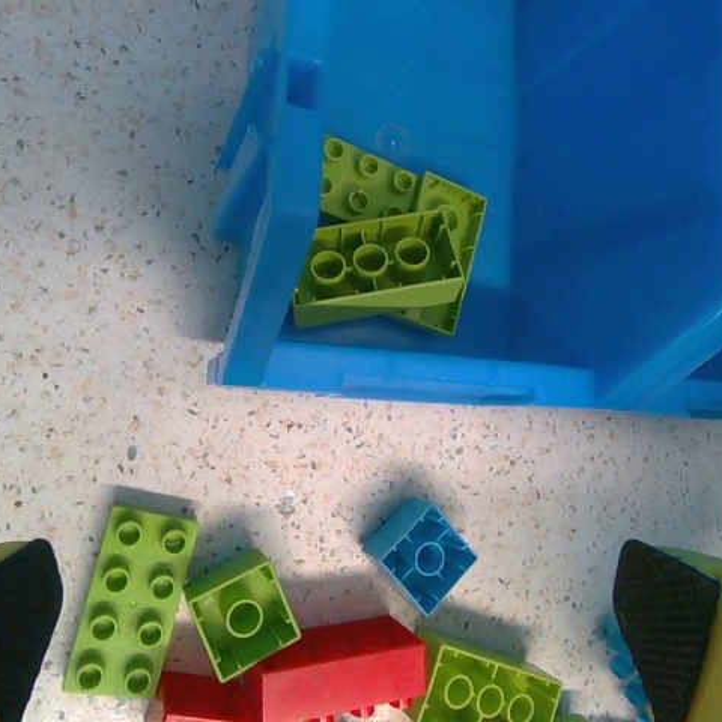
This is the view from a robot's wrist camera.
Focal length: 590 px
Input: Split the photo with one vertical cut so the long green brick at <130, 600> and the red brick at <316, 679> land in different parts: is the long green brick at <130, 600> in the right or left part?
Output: Left.
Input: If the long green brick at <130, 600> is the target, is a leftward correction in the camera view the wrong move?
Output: No.
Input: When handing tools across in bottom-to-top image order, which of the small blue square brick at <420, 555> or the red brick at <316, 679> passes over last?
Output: The small blue square brick.
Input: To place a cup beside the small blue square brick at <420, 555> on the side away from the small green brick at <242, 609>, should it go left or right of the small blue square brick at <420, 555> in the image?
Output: Right.
